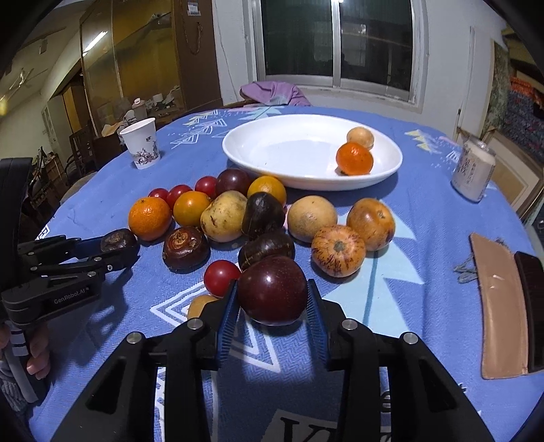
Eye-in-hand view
the purple cloth at (275,94) z distance from camera (metres) ... 0.944
the surface at (112,185) z distance from camera (metres) ... 0.290
the tan longan at (360,137) z distance from camera (metres) ... 0.285
the cherry tomato at (221,277) z distance from camera (metres) ... 0.135
the white plate at (289,150) z distance from camera (metres) ... 0.306
the dark red plum at (272,289) z distance from camera (metres) ... 0.105
the small mandarin at (354,159) observed depth (metres) ... 0.212
